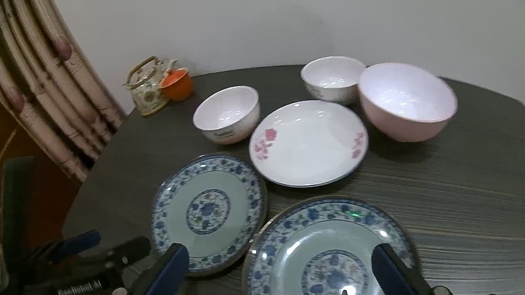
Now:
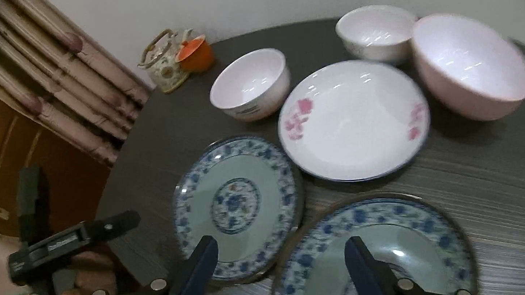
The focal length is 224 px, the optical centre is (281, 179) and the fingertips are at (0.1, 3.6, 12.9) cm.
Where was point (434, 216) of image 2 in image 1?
[374, 211]
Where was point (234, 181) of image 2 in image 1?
[208, 192]
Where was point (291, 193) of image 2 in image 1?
[258, 198]
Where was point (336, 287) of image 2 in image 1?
[297, 272]
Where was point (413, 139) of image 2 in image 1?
[355, 157]
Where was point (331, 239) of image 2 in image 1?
[291, 233]
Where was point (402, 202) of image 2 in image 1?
[347, 202]
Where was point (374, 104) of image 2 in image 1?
[326, 133]
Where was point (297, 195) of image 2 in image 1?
[263, 200]
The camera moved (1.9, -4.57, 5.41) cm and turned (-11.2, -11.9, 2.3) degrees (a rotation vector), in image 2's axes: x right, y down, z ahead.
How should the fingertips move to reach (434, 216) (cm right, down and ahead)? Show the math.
Same point in image 1: (374, 211)
Lens distortion: too large to triangulate
Depth by eye ≈ 16.0 cm
Right of the camera ≈ 13.3 cm
Down from the camera ≈ 3.2 cm
Offset = (right, down, depth) - fingertips = (13.3, 3.2, 16.0) - (0.1, 3.6, 12.9) = (13.2, -0.4, 3.1) cm
Between the fingers? no
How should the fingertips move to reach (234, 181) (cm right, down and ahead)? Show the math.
Same point in image 1: (208, 192)
Lens distortion: small
Without the rotation = (208, 192) rotated by (11.2, 11.9, -2.3) degrees = (256, 150)
Shift in y = 150 - 181 = -31 px
Pixels from centre = 150 - 179 = -29 px
Depth = (focal length × move down - pixels from centre × move ahead) / shift = (224 × (-4.57) - (-29) × 5.41) / (-31) = (-1023.68 - (-156.89)) / (-31) = -866.79 / (-31) = 28.0 cm
Right of the camera ≈ -6.0 cm
Down from the camera ≈ 0.3 cm
Offset = (right, down, depth) - fingertips = (-6.0, 0.3, 28.0) - (0.1, 3.6, 12.9) = (-6.1, -3.3, 15.1) cm
Between the fingers? no
